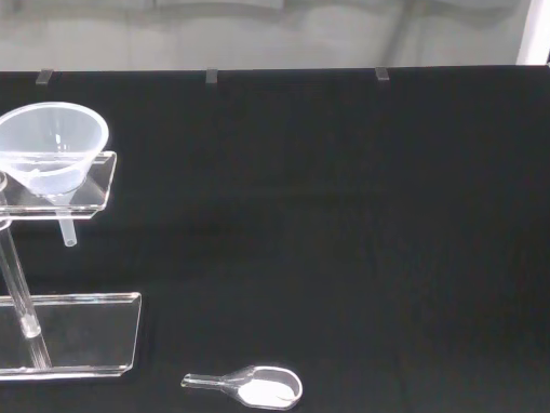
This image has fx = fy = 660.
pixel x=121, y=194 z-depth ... 0.80 meters
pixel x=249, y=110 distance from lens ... 0.96 meters
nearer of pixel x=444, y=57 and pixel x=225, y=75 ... pixel x=225, y=75
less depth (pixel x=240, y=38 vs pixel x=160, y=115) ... pixel x=160, y=115
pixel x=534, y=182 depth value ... 0.84 meters
